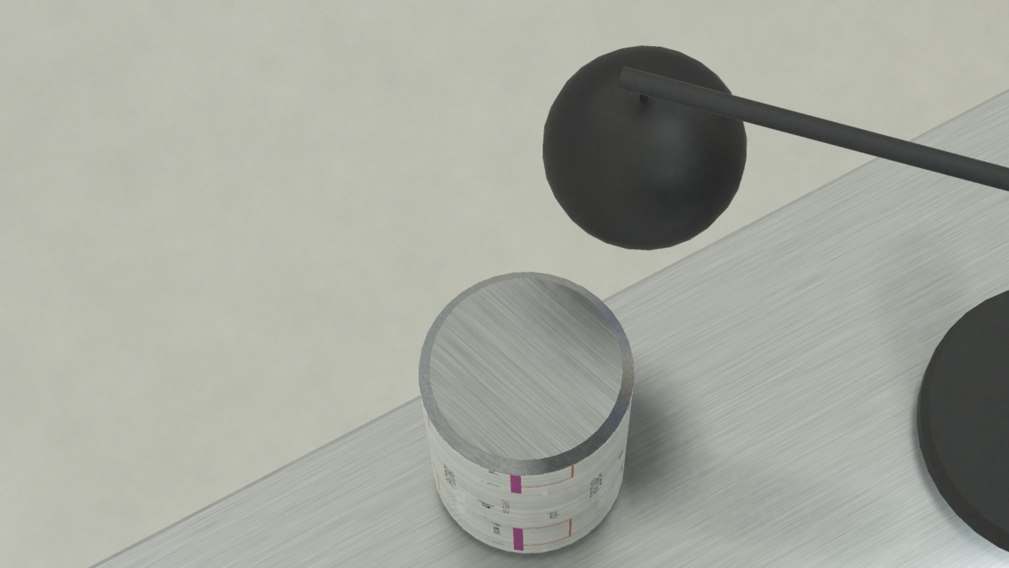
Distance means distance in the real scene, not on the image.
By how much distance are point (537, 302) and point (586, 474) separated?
62mm

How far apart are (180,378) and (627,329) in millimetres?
822

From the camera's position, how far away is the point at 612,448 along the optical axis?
2.388 feet

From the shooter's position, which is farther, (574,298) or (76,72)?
(76,72)

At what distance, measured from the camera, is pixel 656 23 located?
1712 millimetres

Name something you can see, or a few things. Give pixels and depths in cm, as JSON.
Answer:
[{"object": "ball", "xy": [641, 153], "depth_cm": 66.0}]

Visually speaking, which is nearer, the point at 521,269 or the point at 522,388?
the point at 522,388

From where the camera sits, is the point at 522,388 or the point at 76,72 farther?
the point at 76,72

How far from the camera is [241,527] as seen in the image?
81.1 centimetres

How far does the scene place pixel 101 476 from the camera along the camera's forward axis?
5.165 ft

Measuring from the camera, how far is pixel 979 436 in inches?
31.67

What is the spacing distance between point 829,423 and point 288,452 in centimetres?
81.4

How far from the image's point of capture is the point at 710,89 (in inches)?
26.51

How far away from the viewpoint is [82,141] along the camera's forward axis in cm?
168.1

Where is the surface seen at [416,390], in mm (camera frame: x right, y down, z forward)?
(-67, 81, 1596)

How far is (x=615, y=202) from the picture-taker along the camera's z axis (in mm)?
669

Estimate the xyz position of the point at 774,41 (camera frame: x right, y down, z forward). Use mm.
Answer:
(219, -197, 1704)
